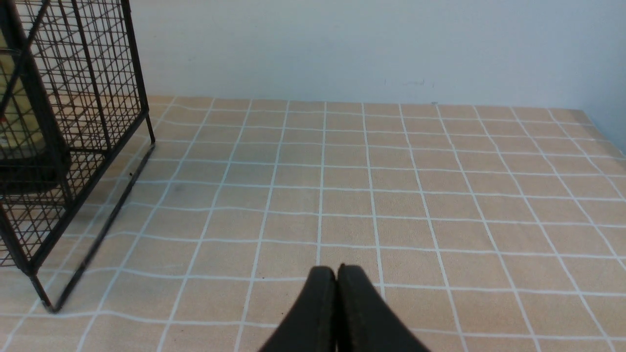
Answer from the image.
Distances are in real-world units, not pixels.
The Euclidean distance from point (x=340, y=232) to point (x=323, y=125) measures 0.19 m.
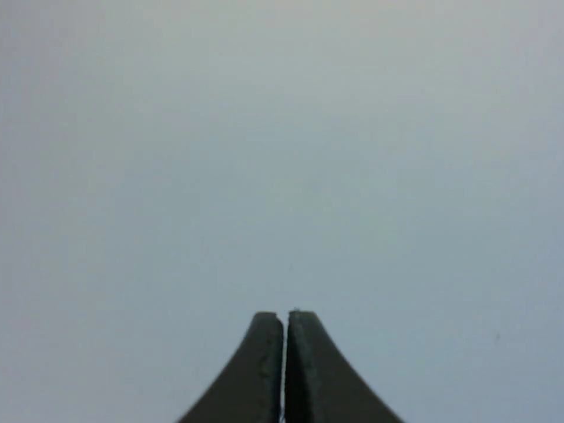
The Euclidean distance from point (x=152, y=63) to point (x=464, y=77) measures 0.34 m.
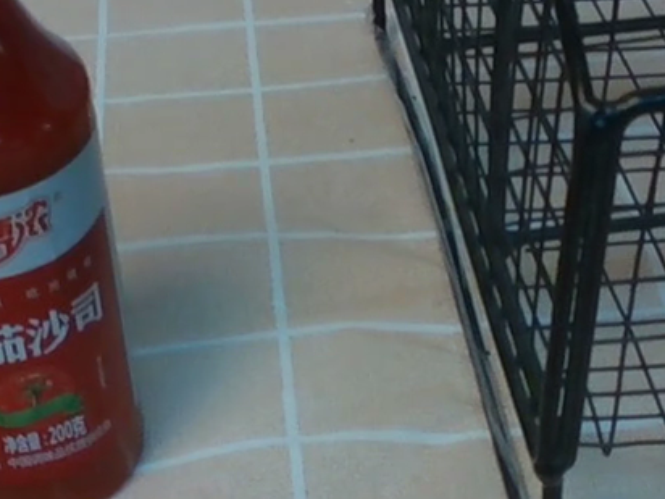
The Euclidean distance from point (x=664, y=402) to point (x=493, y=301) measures 0.05 m.
